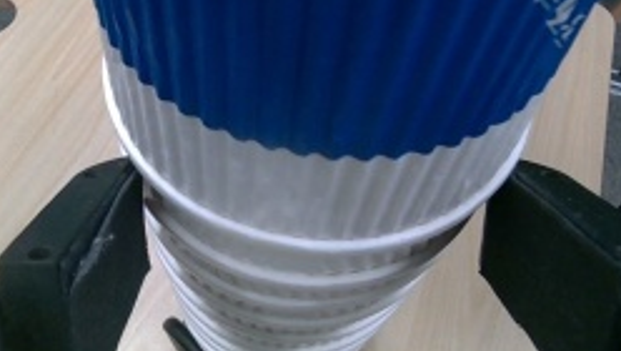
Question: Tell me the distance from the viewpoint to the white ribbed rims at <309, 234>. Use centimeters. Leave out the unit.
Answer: 7.8

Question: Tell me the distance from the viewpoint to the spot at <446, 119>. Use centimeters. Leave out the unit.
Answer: 6.3

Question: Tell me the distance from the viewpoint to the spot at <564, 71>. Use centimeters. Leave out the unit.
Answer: 47.9

